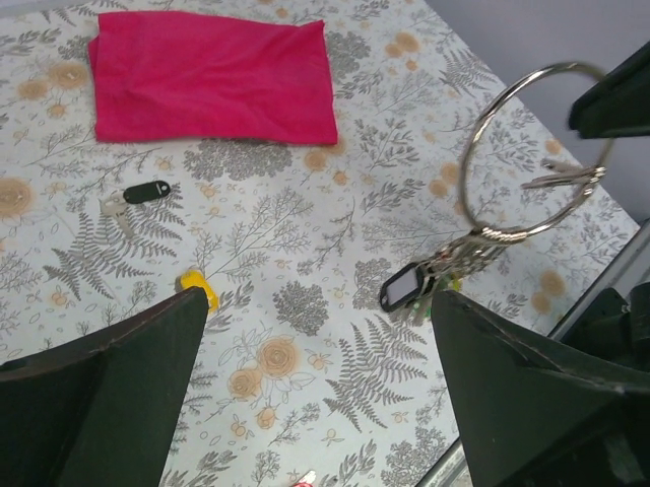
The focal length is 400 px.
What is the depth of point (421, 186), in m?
0.542
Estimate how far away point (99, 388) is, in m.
0.079
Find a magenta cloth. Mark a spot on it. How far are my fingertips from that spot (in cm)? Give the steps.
Where the fingertips would meet: at (317, 298), depth ≈ 14.9 cm
Magenta cloth: at (177, 75), depth ≈ 47.6 cm
Forward = object depth − fingertip depth = 47.6 − 14.9 = 32.7 cm
Right of the fingertips ≈ -17.9 cm
Down from the fingertips ≈ -22.9 cm
Total distance = √(forward² + right² + down²) = √(32.7² + (-17.9)² + (-22.9)²) = 43.8 cm
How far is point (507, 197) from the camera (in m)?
0.580
